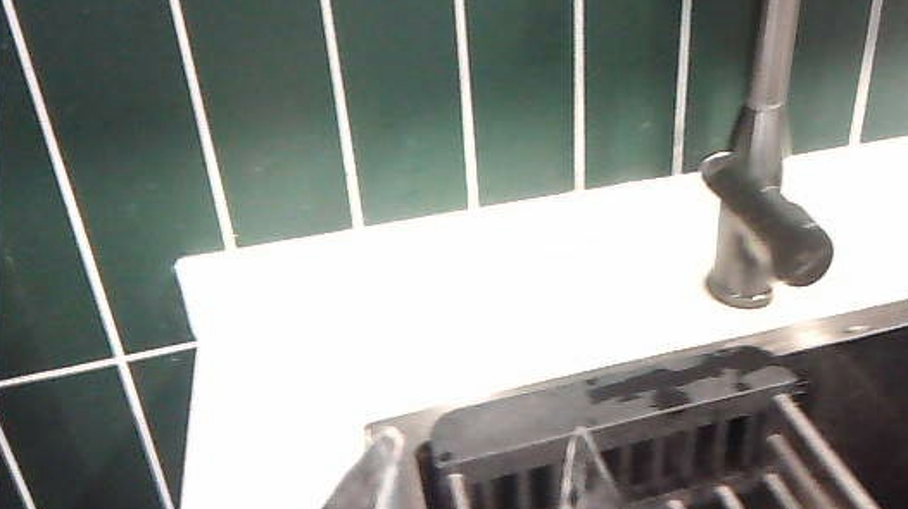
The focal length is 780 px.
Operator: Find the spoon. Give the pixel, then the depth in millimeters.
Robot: Spoon not found.
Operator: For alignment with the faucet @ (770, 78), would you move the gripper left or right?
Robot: right
